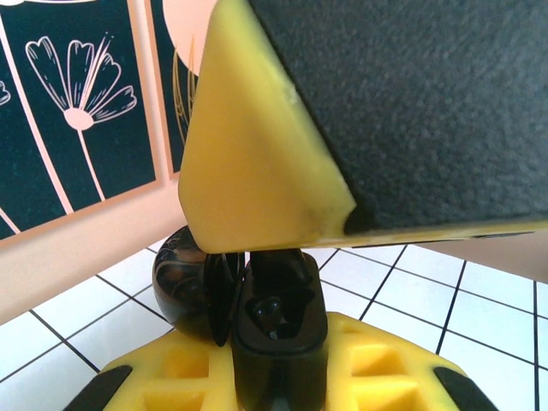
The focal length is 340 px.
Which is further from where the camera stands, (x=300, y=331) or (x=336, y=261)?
(x=336, y=261)

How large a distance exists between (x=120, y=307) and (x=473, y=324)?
0.495 meters

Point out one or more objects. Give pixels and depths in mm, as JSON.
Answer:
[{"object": "black charging case", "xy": [282, 342], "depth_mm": 65}]

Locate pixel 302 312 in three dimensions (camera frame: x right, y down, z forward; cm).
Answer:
(0.7, 2.4, 7.8)

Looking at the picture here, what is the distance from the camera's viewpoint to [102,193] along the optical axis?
1.811ft

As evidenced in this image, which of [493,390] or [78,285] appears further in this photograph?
[78,285]

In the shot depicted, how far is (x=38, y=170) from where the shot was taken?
464 mm

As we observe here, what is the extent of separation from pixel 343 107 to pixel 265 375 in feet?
0.168

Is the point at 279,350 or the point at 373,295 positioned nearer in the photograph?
the point at 279,350

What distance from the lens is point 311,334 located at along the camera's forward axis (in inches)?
2.63

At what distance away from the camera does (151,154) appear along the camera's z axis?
616 mm

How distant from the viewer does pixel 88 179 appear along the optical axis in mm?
527

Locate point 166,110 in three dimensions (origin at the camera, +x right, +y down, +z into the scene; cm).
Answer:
(-19.5, -17.9, 62.1)

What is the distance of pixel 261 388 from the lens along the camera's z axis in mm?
65

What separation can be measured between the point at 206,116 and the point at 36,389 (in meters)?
0.464

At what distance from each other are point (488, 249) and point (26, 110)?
2.550 ft

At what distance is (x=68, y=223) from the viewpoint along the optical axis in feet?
1.692

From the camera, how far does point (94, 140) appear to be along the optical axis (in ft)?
1.710
